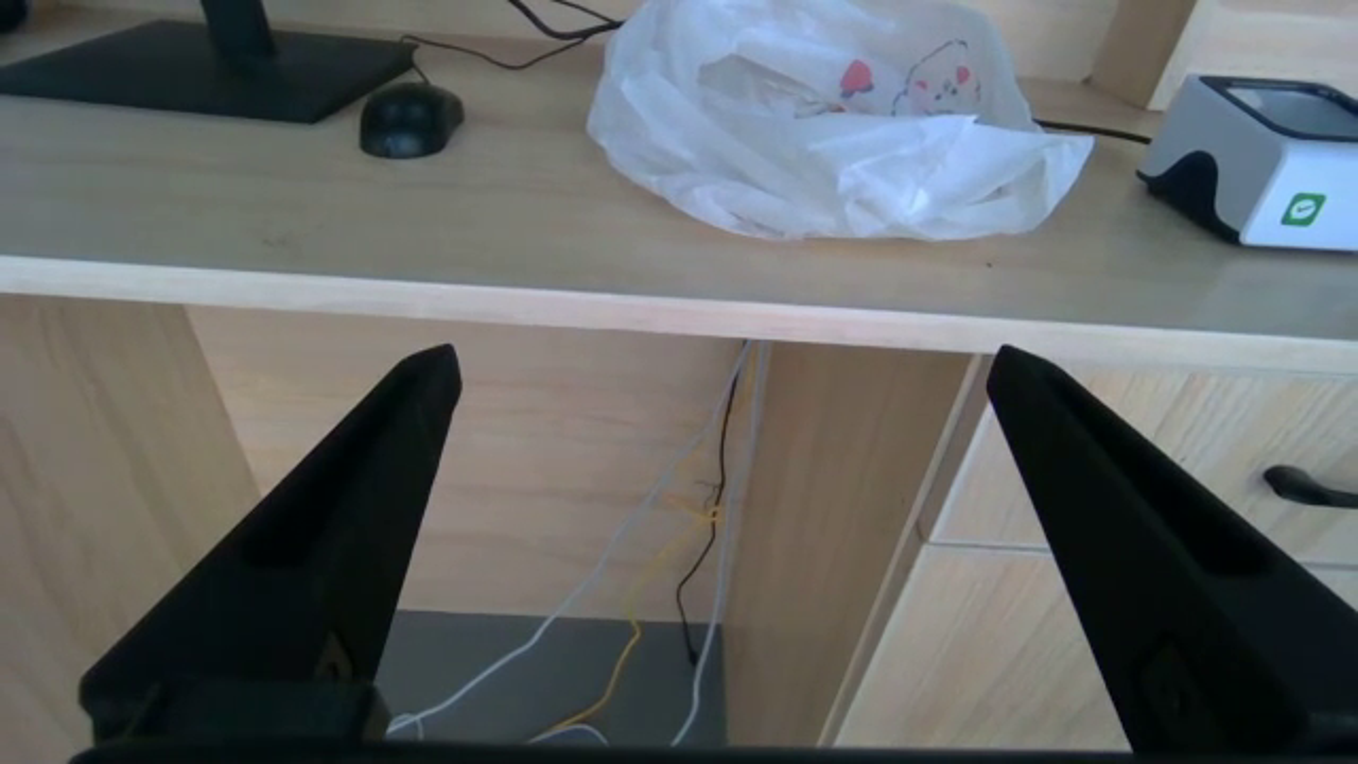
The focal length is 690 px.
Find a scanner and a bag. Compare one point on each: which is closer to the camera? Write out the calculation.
Scanner: at (1261, 162), depth ≈ 37.2 cm
Bag: at (826, 117), depth ≈ 26.9 cm
Depths: 26.9 < 37.2
Closer to the camera: bag
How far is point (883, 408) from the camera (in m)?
0.434
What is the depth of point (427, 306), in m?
0.289
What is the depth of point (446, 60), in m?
0.545
